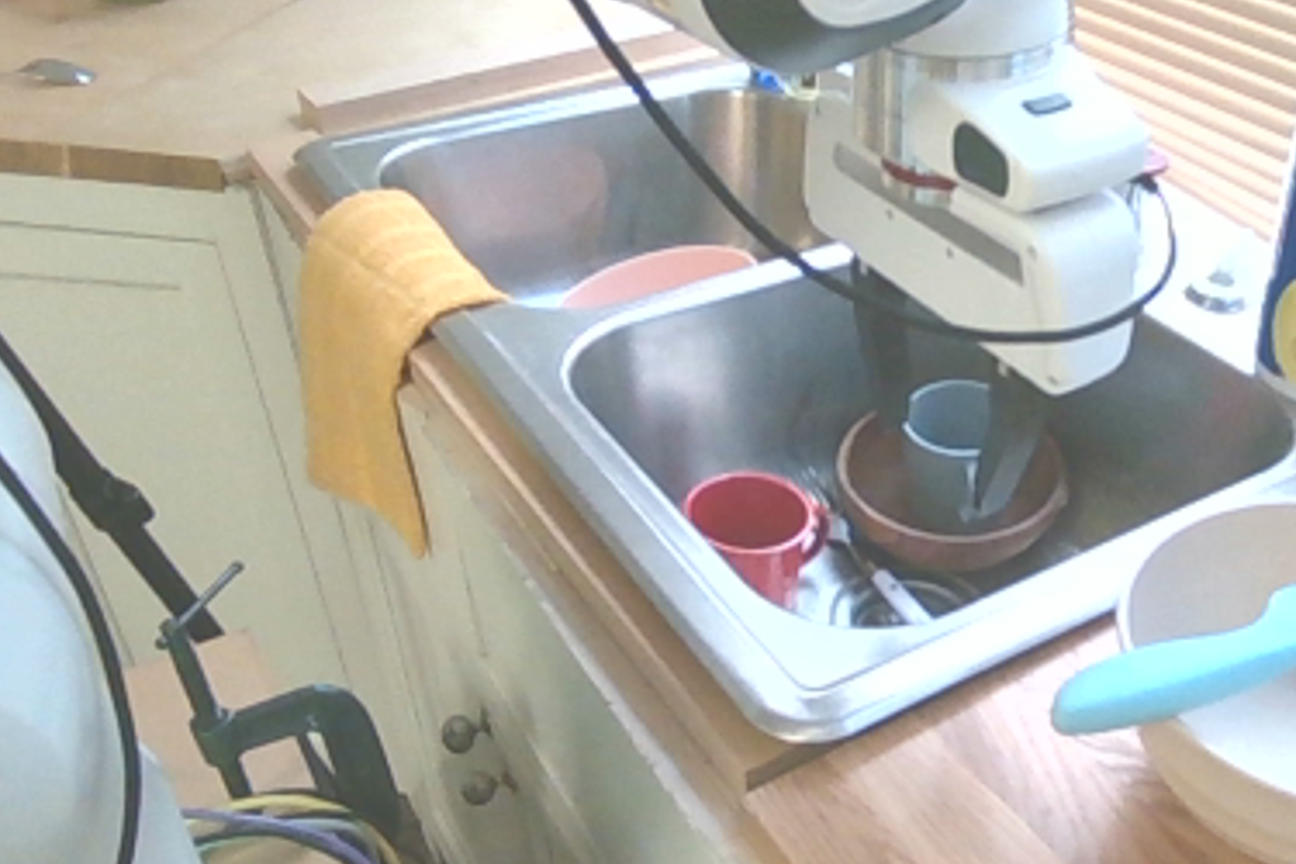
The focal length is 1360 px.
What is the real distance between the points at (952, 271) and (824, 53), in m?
0.147
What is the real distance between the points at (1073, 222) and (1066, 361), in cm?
5.5
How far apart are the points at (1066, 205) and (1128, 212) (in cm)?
2.7
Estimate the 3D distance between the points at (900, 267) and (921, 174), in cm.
6.4
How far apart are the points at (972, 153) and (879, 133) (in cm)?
4.9
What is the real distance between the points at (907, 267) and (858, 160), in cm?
5.6
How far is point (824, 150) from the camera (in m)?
0.640
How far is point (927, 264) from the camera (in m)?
0.597
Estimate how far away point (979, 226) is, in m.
0.559
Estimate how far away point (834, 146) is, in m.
0.634
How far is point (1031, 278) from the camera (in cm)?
53.7
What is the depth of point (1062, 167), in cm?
50.1
